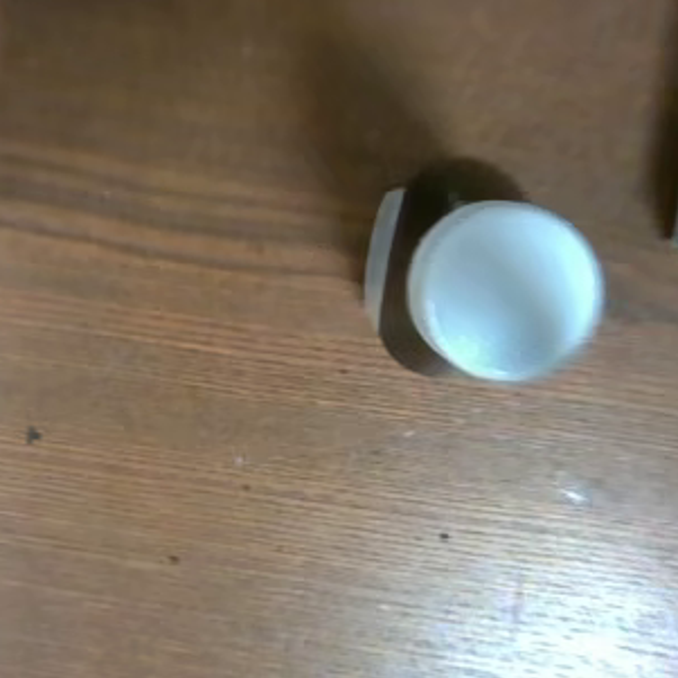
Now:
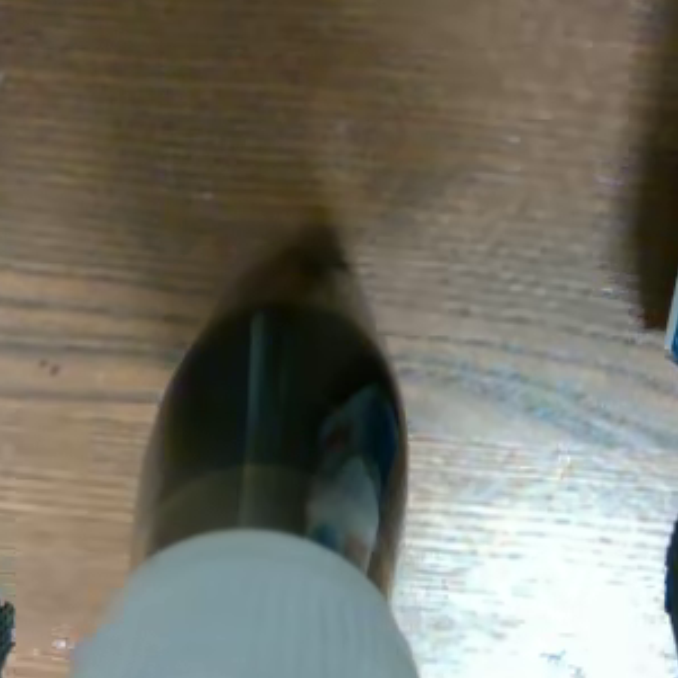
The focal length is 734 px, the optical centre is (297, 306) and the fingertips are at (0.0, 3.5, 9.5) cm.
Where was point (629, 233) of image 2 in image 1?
[649, 172]
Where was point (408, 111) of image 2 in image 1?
[510, 86]
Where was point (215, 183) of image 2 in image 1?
[382, 127]
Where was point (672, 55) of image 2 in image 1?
out of view
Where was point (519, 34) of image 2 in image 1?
[585, 40]
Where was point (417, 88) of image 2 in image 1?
[518, 72]
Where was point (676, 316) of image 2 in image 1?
out of view
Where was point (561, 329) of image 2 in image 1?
[607, 237]
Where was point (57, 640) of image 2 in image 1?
[235, 457]
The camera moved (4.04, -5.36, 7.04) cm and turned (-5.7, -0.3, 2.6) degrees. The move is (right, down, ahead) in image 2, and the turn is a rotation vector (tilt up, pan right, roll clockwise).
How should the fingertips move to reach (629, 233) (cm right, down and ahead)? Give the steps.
Same point in image 1: (649, 172)
Lens distortion: small
With the camera's turn undone = (649, 172) rotated by (5.7, 0.3, -2.6) degrees = (654, 78)
Disparity in y = 78 - 233 = -155 px
Pixels from centre = 78 - 306 = -228 px
Depth = (focal length * move down - pixels from centre * move ahead) / disparity = (734 * (-5.36) - (-228) * 7.04) / (-155) = (-3934.24 - (-1605.12)) / (-155) = -2329.12 / (-155) = 15.0 cm
Right of the camera = (x - centre x) * depth / focal length = (629 - 297) * 15.0 / 734 = 6.8 cm
Down from the camera = (y - centre y) * depth / focal length = (233 - 306) * 15.0 / 734 = -1.5 cm
From the fingertips = (right, down, depth) - fingertips = (6.8, -1.5, 15.0) - (0.0, 3.5, 9.5) = (6.8, -5.0, 5.5) cm
Between the fingers? no
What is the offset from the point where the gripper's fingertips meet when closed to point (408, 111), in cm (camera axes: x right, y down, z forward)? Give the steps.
Same point in image 1: (510, 86)
Lens distortion: small
With the camera's turn undone = (510, 86) rotated by (5.7, 0.3, -2.6) degrees = (510, -7)
Disparity in y = -7 - 111 = -118 px
Pixels from centre = -7 - 306 = -313 px
Depth = (focal length * move down - pixels from centre * move ahead) / disparity = (734 * (-5.36) - (-313) * 7.04) / (-118) = (-3934.24 - (-2203.52)) / (-118) = -1730.72 / (-118) = 14.7 cm
Right of the camera = (x - centre x) * depth / focal length = (408 - 297) * 14.7 / 734 = 2.2 cm
Down from the camera = (y - centre y) * depth / focal length = (111 - 306) * 14.7 / 734 = -3.9 cm
From the fingertips = (right, down, depth) - fingertips = (2.2, -3.9, 14.7) - (0.0, 3.5, 9.5) = (2.2, -7.4, 5.2) cm
Between the fingers? no
